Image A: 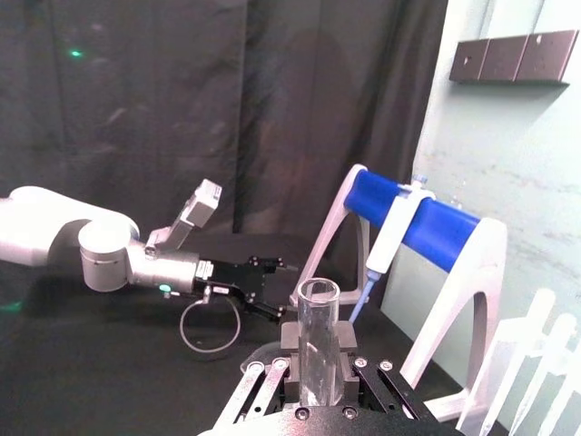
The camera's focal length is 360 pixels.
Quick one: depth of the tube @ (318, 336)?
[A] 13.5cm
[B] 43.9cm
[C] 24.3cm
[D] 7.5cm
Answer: A
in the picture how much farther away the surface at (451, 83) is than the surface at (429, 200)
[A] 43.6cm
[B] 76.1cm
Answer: A
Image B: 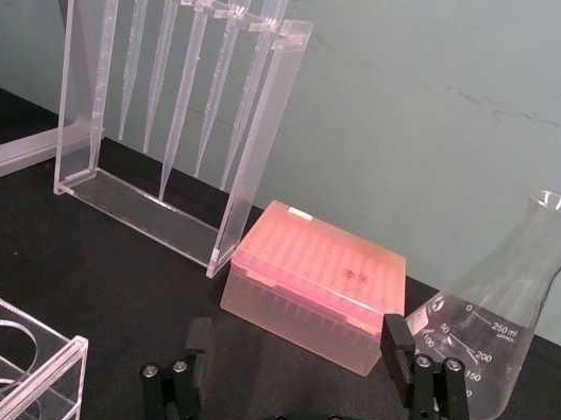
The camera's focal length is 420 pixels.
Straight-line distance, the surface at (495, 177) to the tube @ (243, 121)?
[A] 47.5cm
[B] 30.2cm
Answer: A
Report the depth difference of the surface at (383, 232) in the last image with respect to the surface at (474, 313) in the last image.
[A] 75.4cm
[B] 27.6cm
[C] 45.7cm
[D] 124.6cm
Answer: C
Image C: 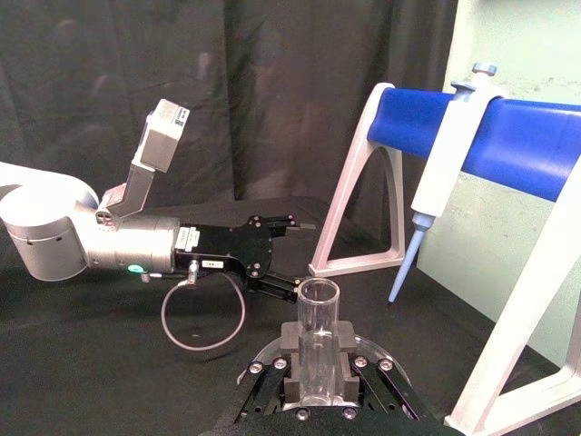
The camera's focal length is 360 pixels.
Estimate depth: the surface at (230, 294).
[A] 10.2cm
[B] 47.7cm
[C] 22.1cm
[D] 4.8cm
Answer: B
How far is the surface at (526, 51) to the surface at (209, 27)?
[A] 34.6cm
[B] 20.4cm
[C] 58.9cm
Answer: C
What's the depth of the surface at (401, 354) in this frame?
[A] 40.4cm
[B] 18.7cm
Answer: A
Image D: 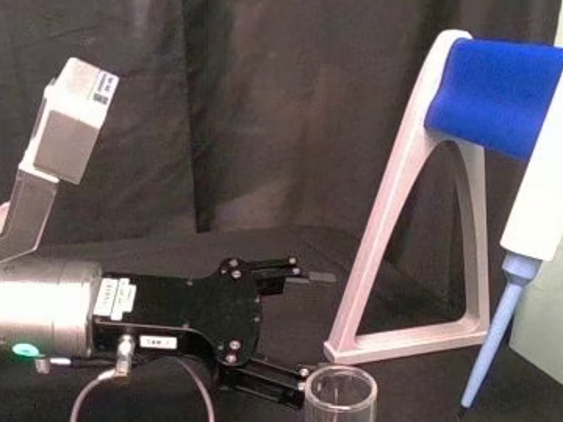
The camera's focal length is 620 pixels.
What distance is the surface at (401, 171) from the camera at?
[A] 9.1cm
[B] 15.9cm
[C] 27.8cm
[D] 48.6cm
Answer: D
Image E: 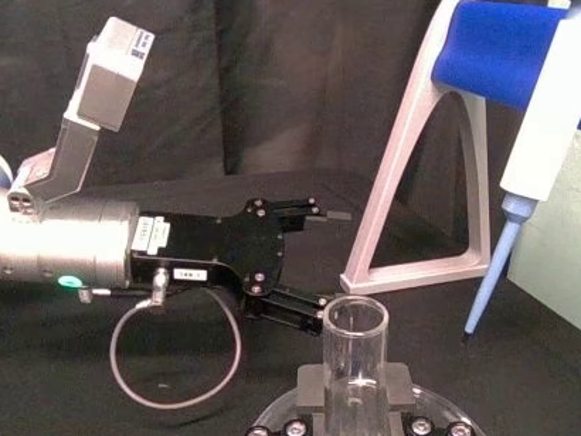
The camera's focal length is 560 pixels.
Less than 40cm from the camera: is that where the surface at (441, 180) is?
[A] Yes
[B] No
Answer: B
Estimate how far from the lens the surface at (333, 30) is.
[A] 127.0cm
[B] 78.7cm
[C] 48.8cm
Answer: B
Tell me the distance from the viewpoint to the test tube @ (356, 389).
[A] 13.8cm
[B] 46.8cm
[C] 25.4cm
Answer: A
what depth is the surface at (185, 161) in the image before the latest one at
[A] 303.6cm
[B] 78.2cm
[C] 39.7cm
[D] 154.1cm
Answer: B
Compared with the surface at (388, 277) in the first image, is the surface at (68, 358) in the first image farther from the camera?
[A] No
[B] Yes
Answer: A
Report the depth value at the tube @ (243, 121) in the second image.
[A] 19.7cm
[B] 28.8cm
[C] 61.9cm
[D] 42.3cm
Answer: B
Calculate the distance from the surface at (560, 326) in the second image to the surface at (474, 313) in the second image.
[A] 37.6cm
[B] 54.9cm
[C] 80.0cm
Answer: B
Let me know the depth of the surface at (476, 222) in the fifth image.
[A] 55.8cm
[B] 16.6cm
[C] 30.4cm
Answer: A
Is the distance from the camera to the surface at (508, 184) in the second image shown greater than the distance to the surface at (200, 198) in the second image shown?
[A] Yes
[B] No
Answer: A
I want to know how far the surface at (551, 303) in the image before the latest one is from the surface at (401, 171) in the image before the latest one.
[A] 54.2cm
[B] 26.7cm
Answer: A
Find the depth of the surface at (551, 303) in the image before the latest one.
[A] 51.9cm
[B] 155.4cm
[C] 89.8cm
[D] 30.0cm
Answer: C
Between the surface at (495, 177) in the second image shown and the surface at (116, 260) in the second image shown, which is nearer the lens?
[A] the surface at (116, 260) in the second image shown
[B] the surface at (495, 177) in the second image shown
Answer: A
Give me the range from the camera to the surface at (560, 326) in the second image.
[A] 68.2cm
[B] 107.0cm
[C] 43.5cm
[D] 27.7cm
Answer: A
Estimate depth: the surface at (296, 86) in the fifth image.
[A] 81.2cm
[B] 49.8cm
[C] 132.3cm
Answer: A
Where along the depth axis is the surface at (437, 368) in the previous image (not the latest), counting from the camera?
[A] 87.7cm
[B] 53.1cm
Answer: B
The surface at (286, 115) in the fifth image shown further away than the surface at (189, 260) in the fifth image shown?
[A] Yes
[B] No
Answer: A
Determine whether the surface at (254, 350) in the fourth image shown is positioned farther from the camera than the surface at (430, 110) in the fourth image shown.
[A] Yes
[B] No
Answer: B
